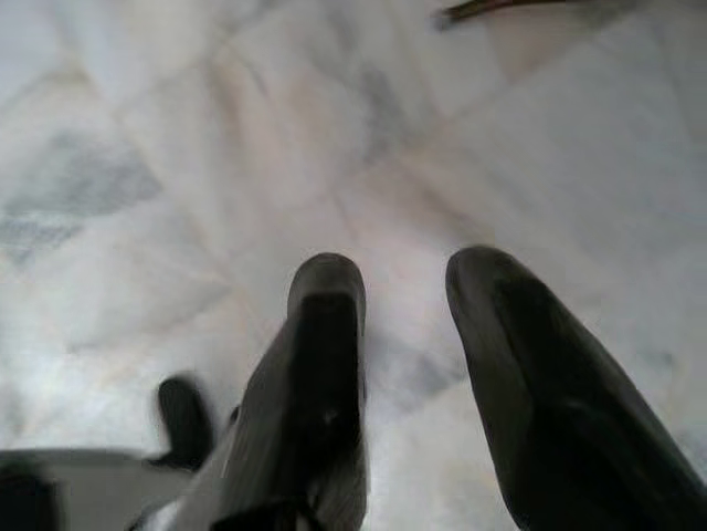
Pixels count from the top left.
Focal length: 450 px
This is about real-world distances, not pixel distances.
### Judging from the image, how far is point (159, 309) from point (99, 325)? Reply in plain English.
Roughly 9.1 cm.

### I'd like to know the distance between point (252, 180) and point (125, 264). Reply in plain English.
Just about 22.3 cm.

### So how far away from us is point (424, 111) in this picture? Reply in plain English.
The depth is 66.5 cm.

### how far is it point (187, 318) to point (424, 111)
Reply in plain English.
My estimate is 46.3 cm.

